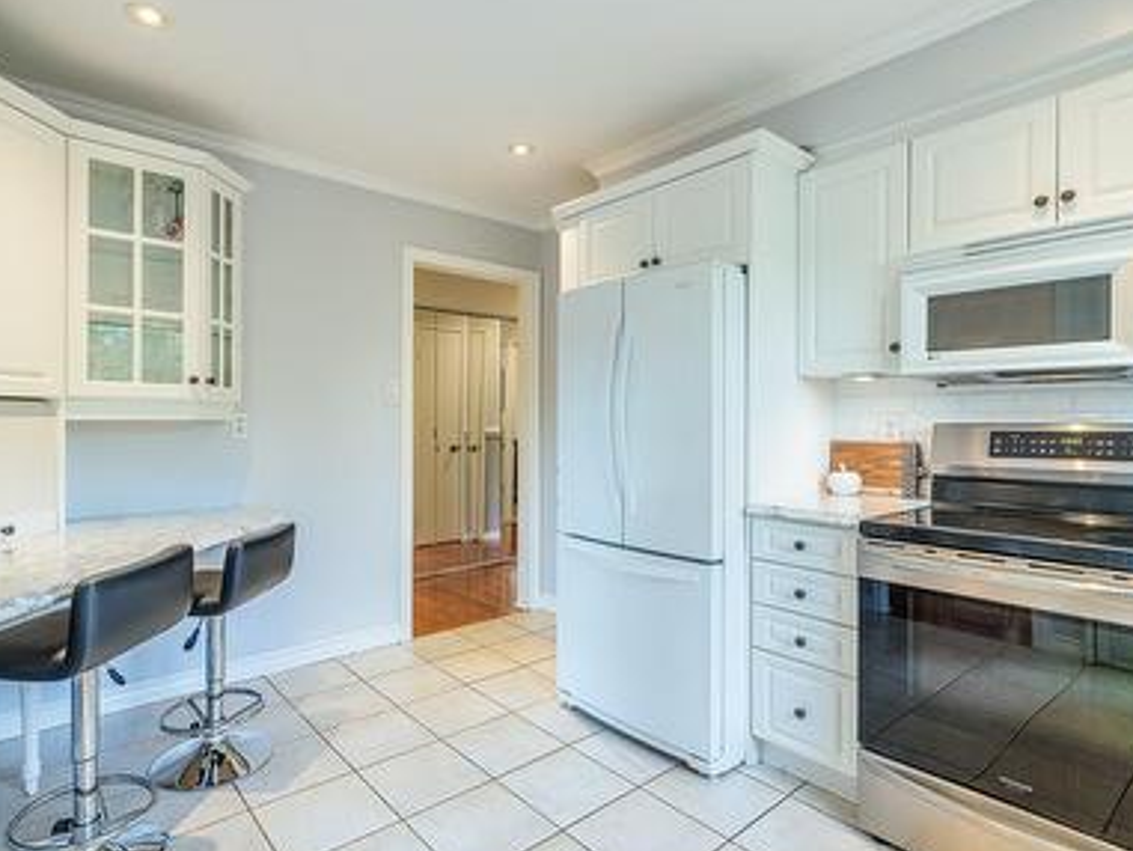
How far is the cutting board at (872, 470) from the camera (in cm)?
242.4
